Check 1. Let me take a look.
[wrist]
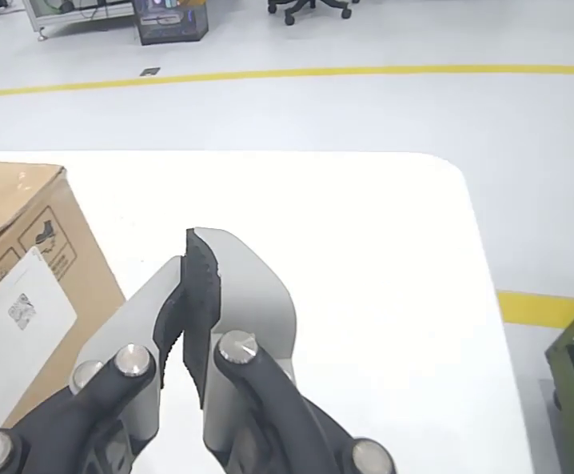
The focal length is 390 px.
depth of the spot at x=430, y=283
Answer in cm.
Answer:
~36.6 centimetres
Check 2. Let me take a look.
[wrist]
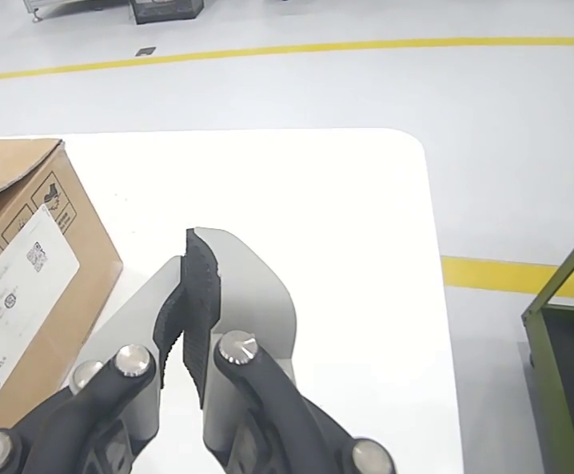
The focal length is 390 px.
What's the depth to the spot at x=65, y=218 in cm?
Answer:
~28.7 centimetres
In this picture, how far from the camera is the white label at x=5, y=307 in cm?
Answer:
~22.9 centimetres
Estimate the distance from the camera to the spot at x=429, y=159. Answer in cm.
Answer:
~149.5 centimetres
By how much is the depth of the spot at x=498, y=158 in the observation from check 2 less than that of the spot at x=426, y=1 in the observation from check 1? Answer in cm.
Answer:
134.8 centimetres
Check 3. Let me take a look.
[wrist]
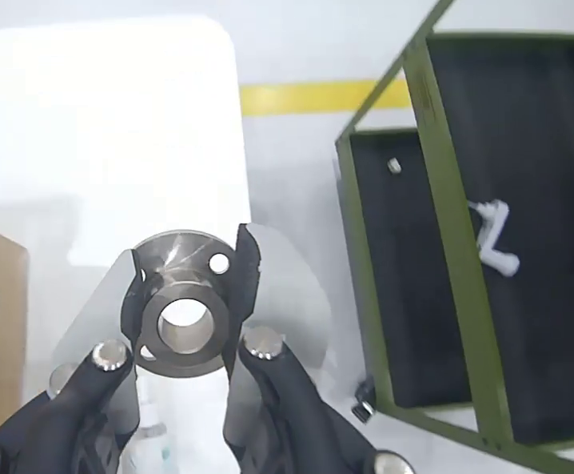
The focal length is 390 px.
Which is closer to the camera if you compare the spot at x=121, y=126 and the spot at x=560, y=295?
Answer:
The spot at x=121, y=126
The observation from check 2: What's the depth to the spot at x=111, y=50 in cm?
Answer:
~233.5 centimetres
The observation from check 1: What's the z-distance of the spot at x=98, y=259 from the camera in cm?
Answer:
~27.8 centimetres
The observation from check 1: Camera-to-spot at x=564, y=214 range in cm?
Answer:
~135.9 centimetres
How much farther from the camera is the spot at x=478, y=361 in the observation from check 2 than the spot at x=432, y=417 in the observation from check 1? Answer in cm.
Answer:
69.6 centimetres
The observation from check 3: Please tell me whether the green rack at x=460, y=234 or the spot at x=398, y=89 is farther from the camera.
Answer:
The spot at x=398, y=89
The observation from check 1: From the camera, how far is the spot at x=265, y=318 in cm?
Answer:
~10.2 centimetres
